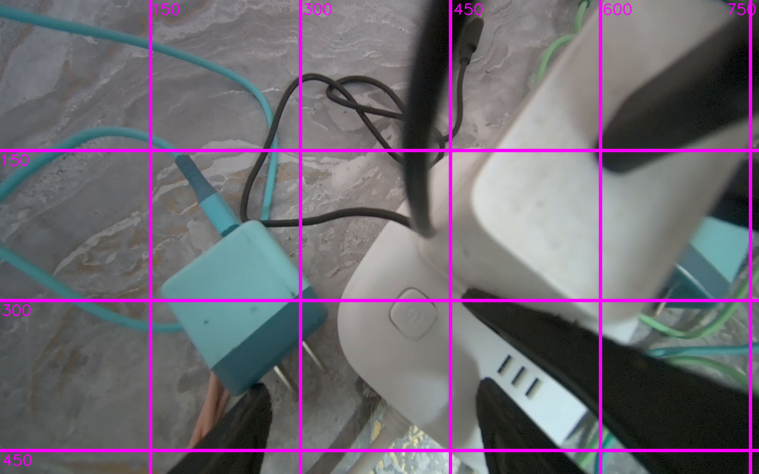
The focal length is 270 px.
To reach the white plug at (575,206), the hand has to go right.
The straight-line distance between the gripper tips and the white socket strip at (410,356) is 1.9 cm.
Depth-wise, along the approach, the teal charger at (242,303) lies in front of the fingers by 1.2 cm.
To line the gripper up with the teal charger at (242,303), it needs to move 4.4 cm left.
